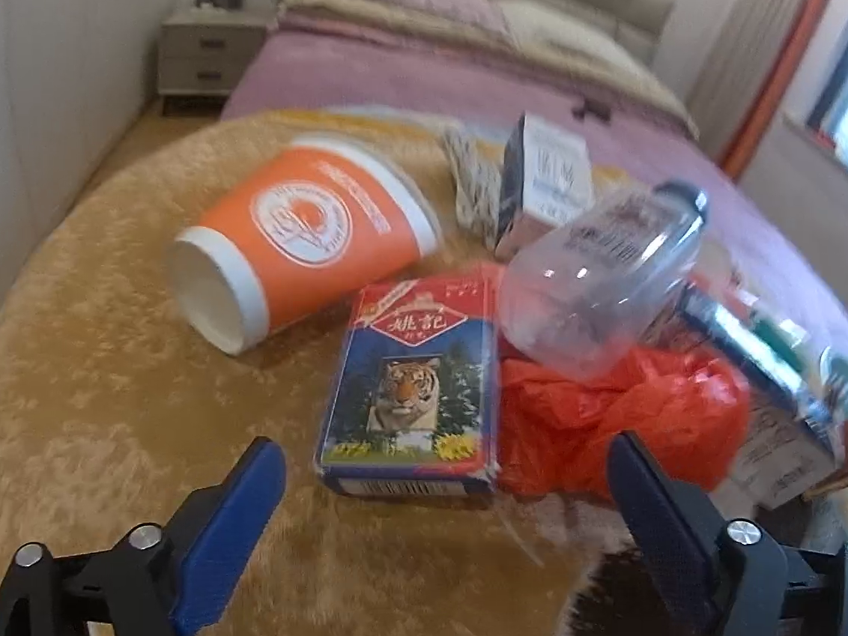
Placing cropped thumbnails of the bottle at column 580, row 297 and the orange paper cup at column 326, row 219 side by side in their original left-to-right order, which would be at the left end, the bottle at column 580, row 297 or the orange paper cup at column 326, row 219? the orange paper cup
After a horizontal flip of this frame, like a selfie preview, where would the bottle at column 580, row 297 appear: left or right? left
